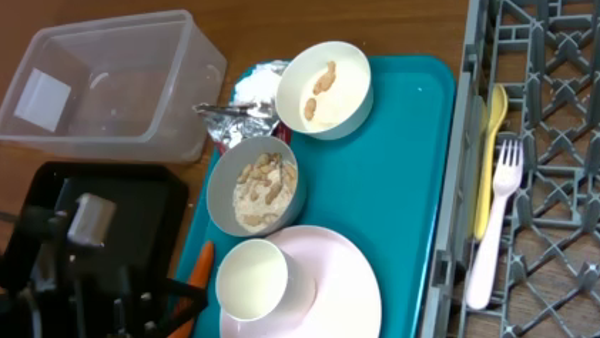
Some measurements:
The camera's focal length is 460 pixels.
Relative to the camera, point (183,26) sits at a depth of 0.637 metres.
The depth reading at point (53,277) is 0.357 metres.
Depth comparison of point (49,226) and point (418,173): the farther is point (418,173).
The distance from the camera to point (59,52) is 0.789 metres.
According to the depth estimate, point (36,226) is 0.373 metres from the camera.
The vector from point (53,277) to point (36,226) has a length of 0.043 metres.
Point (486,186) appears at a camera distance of 0.412 metres.
